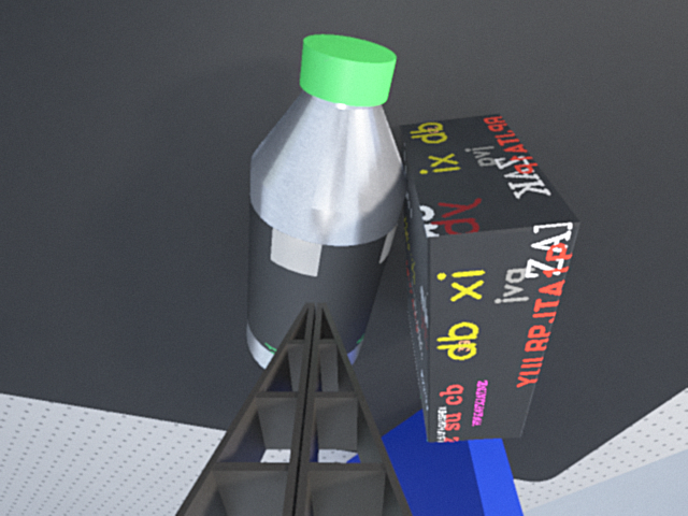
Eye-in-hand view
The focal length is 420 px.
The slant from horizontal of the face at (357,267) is 28°.
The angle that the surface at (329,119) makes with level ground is 34°.
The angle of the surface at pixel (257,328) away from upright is 40°.
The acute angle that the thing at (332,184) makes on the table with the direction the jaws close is 80°.
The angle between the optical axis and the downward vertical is 39°.
